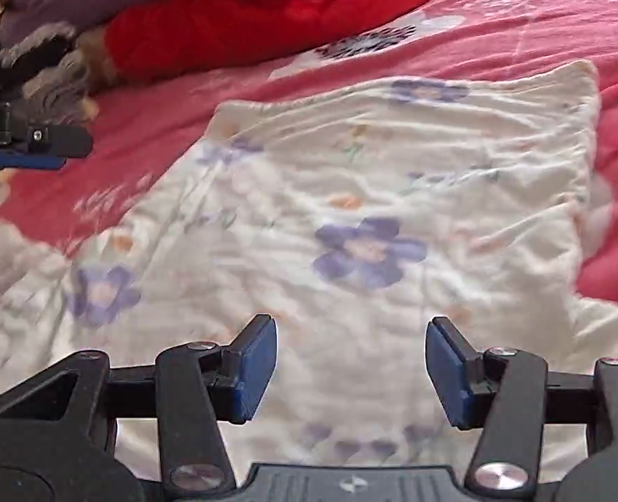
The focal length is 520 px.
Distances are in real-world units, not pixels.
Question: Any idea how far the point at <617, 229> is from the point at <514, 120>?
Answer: 4 inches

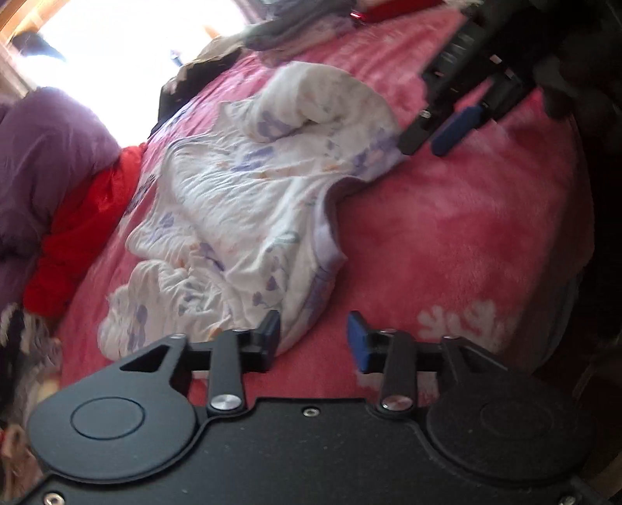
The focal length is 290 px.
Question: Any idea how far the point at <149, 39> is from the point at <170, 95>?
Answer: 97 inches

